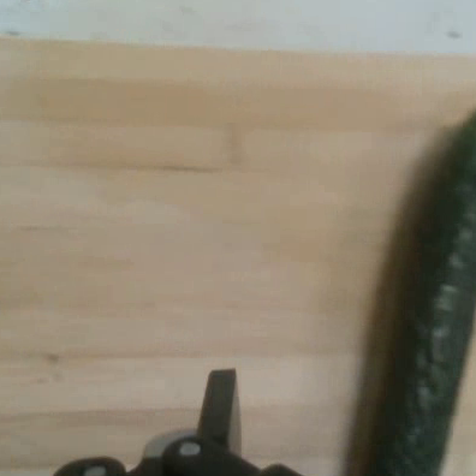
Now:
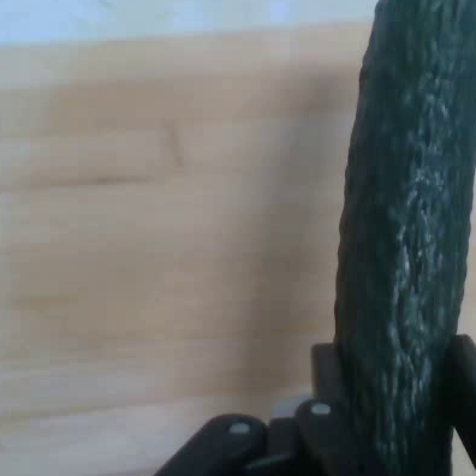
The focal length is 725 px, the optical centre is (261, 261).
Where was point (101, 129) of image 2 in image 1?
[170, 121]
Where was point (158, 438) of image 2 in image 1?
[192, 386]
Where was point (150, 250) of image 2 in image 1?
[201, 231]
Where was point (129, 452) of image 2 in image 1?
[168, 395]
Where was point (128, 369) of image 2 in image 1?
[173, 327]
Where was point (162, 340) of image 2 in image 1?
[204, 307]
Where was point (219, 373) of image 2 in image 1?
[247, 340]
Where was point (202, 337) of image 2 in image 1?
[237, 308]
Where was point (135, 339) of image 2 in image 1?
[181, 303]
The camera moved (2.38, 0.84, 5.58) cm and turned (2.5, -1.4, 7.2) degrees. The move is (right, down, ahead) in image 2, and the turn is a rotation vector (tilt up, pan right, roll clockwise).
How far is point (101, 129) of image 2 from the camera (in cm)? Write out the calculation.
Match in image 1: (170, 121)
Lens distortion: small
With the camera's turn undone = (170, 121) rotated by (-2.5, 1.4, -7.2) degrees = (174, 165)
Shift in x = 174 - 101 = 73 px
Pixels from centre = 174 - 261 = -87 px
Depth = (focal length * move right - pixels from centre * move ahead) / shift = (725 * 2.38 - (-87) * 5.58) / 73 = (1725.5 - (-485.46)) / 73 = 2210.96 / 73 = 30.3 cm
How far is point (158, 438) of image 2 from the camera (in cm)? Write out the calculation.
Match in image 1: (192, 386)
Lens distortion: small
With the camera's turn undone = (192, 386) rotated by (-2.5, 1.4, -7.2) degrees = (228, 425)
Shift in x = 228 - 158 = 70 px
Pixels from centre = 228 - 261 = -33 px
Depth = (focal length * move right - pixels from centre * move ahead) / shift = (725 * 2.38 - (-33) * 5.58) / 70 = (1725.5 - (-184.14)) / 70 = 1909.64 / 70 = 27.3 cm
